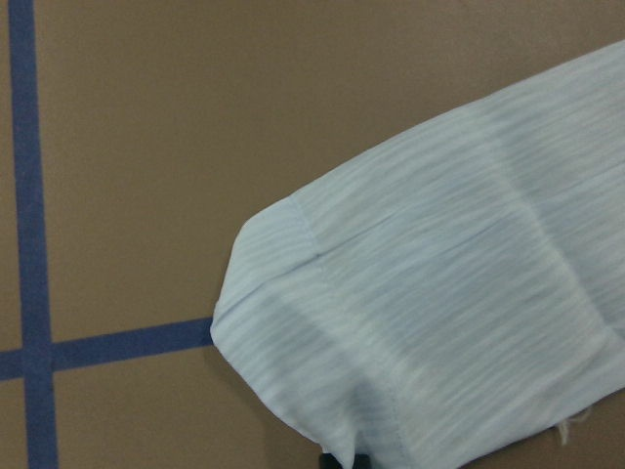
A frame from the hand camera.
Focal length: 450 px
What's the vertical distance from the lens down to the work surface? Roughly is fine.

7 in

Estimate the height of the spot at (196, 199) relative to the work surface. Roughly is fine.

0 in

